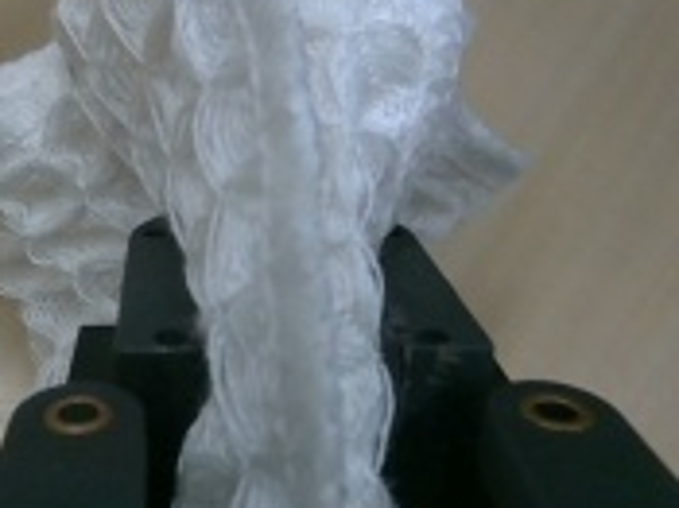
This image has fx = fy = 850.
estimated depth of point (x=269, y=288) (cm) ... 8
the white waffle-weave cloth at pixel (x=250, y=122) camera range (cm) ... 9
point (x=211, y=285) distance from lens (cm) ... 8
